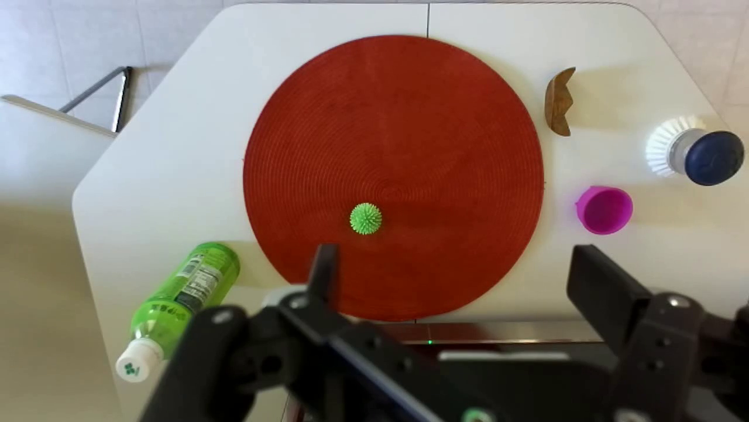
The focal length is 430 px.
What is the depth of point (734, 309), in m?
0.59
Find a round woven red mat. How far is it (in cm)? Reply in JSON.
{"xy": [392, 128], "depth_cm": 51.3}
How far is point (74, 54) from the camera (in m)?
1.20
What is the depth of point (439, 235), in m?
0.56
